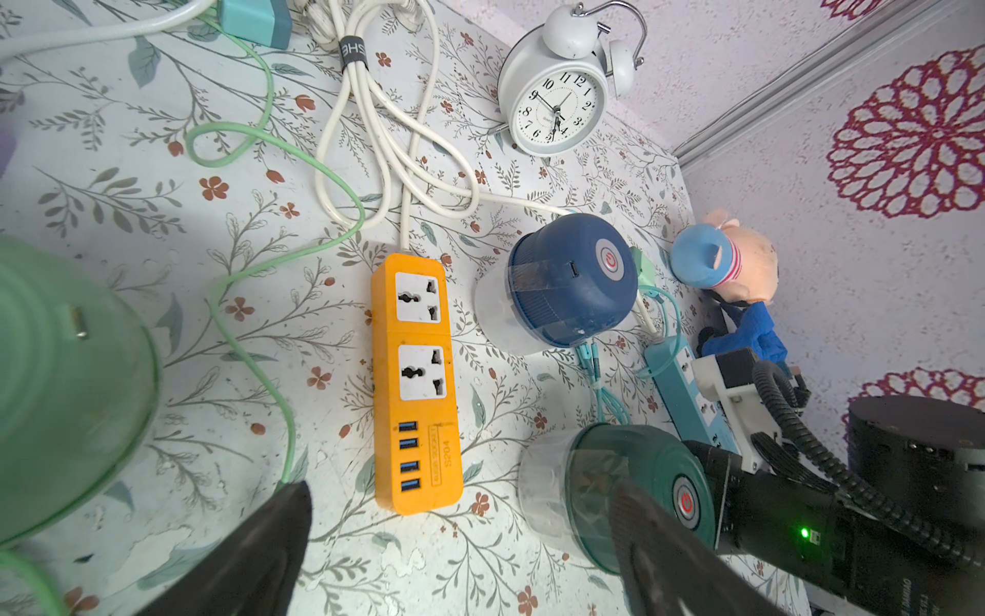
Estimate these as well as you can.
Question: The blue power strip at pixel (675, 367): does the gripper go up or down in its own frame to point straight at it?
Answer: down

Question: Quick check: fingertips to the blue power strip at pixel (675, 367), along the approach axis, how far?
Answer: 10.0 inches

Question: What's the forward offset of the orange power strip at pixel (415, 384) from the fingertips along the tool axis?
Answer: 4.5 inches

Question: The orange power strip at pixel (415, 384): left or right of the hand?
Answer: left

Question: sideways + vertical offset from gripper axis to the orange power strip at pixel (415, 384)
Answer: left by 1.4 inches; down by 2.1 inches

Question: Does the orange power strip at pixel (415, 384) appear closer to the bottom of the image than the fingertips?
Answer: no

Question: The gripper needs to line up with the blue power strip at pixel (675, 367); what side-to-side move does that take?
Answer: right by 9.2 inches

